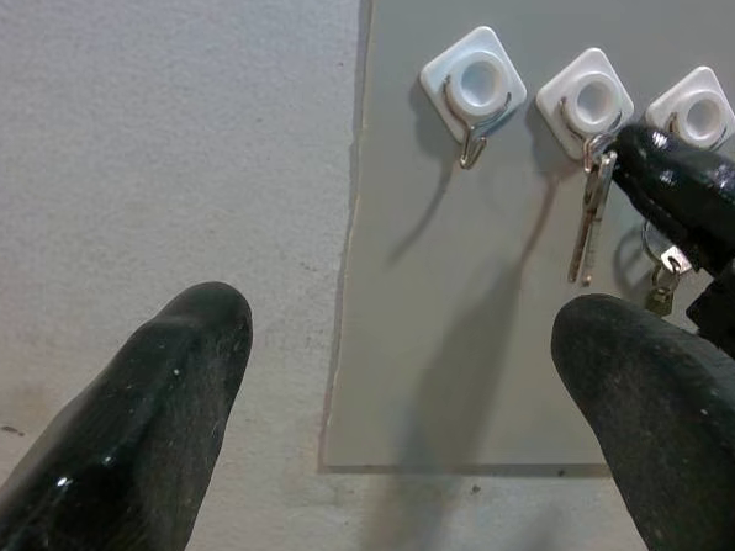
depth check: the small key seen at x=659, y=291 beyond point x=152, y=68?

Yes

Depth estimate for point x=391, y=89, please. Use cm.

About 23.9 cm

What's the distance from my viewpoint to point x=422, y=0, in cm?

About 23.3 cm

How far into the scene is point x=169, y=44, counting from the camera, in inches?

About 8.7 in

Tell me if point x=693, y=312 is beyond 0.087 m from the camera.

Yes

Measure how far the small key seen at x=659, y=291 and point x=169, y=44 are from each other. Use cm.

About 28.2 cm

